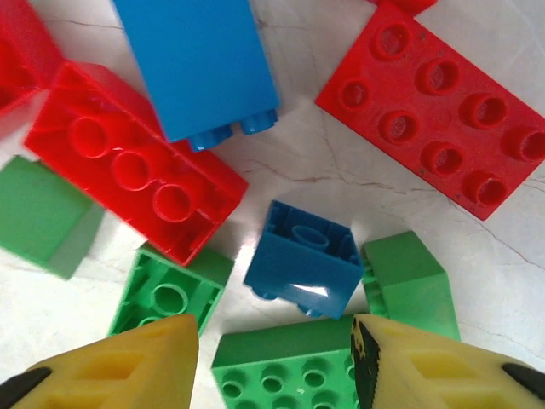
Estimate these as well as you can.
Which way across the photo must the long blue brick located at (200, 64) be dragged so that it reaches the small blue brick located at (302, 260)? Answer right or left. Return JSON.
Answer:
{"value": "right"}
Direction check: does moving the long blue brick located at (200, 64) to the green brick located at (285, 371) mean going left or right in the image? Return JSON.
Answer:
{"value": "right"}
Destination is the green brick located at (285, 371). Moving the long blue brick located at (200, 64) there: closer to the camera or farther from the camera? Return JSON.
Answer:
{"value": "farther"}
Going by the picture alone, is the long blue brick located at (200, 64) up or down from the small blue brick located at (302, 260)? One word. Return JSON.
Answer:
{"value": "up"}
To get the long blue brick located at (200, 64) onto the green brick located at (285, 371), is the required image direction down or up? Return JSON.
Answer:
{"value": "down"}
